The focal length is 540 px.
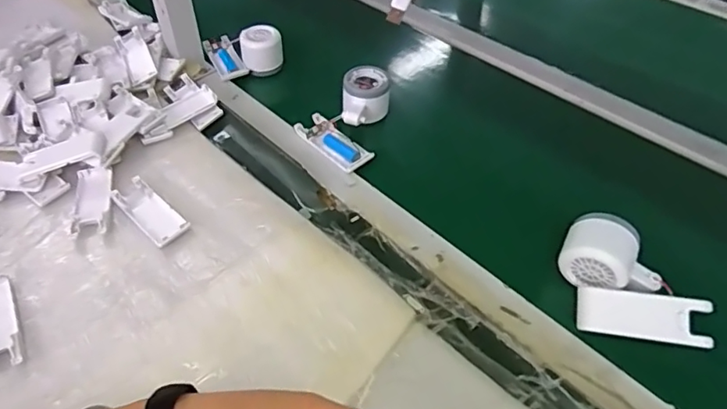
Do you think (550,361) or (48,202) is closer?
(550,361)

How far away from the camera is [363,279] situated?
517 mm

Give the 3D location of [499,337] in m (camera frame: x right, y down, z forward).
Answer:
(0.116, 0.116, 0.491)

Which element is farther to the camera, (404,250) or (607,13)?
(607,13)

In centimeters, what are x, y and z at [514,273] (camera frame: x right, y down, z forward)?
(19.3, 8.9, 73.5)

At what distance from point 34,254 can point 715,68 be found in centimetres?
89.9

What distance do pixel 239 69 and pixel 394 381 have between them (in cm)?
48.1

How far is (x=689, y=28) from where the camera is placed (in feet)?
2.825

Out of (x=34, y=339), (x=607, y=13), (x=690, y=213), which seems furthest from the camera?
(x=607, y=13)

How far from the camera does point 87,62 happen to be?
2.321 ft

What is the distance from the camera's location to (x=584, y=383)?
18.44 inches

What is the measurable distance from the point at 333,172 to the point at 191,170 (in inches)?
6.57

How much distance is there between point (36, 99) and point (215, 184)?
0.262 m

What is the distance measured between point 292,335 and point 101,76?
45.1 cm

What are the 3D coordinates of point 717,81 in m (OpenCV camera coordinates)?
(0.473, -0.169, 0.777)

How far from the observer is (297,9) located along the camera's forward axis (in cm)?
95.3

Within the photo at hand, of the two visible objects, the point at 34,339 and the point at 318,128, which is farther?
the point at 318,128

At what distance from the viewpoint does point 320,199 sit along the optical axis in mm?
587

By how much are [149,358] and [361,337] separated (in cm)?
18.6

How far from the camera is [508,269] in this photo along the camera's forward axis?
2.431ft

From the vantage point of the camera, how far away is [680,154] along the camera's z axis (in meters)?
0.674

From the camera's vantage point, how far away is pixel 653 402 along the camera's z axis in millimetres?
462

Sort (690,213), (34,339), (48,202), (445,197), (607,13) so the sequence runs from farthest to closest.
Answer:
(607,13) → (445,197) → (690,213) → (48,202) → (34,339)
